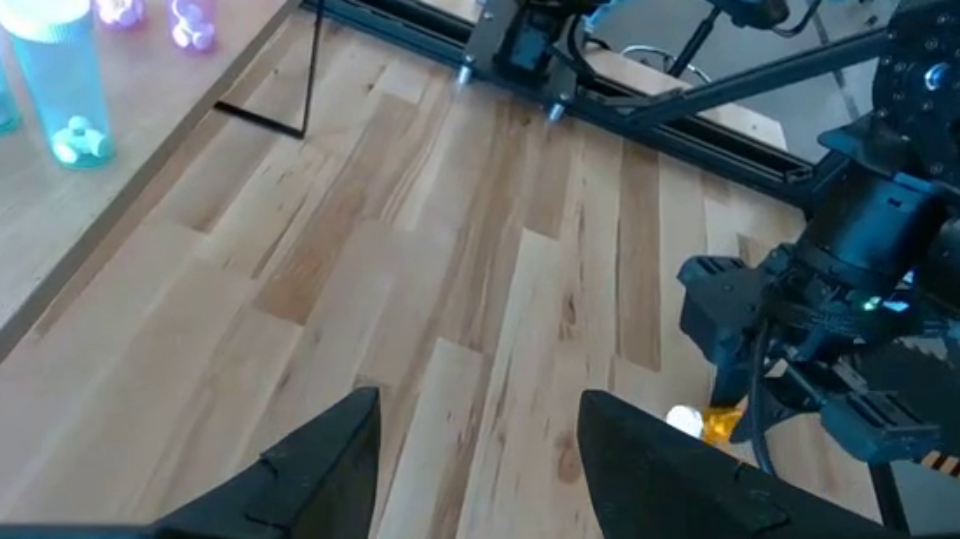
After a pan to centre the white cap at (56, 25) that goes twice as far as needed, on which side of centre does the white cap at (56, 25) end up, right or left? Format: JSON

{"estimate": "right"}

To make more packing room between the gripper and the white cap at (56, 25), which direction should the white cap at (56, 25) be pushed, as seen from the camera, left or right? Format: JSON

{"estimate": "left"}

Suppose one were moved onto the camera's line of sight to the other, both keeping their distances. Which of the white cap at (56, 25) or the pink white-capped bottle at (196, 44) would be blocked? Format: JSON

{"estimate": "the pink white-capped bottle"}

